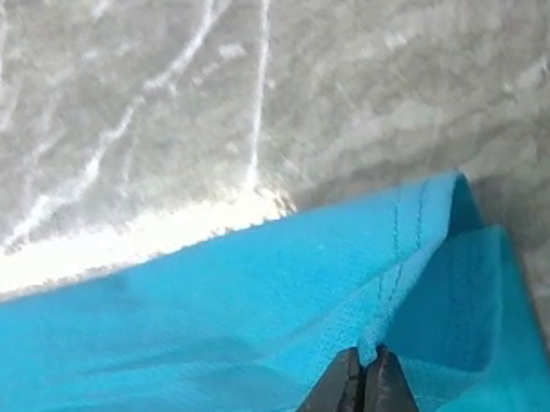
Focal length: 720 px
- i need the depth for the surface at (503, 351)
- Approx. 23.1 cm
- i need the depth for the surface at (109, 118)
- Approx. 27.4 cm
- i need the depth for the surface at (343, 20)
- Approx. 25.6 cm
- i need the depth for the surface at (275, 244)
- Approx. 24.7 cm
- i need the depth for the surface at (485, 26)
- Approx. 24.5 cm
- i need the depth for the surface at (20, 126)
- Approx. 28.2 cm
